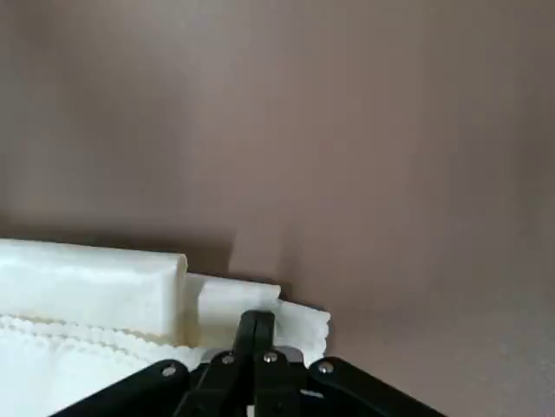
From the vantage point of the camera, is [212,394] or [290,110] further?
[290,110]

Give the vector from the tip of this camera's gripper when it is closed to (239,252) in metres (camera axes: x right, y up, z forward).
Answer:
(-0.009, 0.035, 0.000)

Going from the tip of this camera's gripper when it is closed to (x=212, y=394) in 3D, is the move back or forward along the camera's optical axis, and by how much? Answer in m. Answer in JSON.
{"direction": "back", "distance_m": 0.071}

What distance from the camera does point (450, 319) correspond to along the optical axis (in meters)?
0.142

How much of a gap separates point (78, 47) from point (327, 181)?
0.484ft

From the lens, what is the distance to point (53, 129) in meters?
0.172

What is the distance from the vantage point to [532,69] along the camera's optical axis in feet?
0.476

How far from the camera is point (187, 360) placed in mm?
146

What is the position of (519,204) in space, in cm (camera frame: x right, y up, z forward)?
(10.3, 0.2, 14.2)

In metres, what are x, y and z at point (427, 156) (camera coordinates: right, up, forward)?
(0.066, 0.024, 0.149)

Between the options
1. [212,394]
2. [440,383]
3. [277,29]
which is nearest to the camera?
[212,394]

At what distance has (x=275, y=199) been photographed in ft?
0.511

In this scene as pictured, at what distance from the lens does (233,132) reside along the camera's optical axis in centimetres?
16.0

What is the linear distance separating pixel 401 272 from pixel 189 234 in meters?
0.098

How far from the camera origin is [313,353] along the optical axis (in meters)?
0.148

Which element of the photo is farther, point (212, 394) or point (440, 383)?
point (440, 383)

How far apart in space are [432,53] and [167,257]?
0.149 m

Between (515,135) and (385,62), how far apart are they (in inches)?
2.56

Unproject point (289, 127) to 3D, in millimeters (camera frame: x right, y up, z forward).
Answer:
(5, 39, 157)

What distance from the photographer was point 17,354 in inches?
6.10

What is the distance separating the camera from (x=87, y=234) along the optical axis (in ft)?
0.546

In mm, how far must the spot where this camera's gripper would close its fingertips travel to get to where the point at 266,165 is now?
75

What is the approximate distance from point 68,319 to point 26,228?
0.182ft

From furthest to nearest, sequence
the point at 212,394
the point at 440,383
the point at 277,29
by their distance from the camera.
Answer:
the point at 277,29, the point at 440,383, the point at 212,394

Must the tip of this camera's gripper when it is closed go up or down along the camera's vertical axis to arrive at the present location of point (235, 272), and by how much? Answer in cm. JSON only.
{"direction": "up", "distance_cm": 2.6}

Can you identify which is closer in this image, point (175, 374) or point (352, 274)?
point (175, 374)

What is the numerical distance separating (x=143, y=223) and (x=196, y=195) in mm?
30
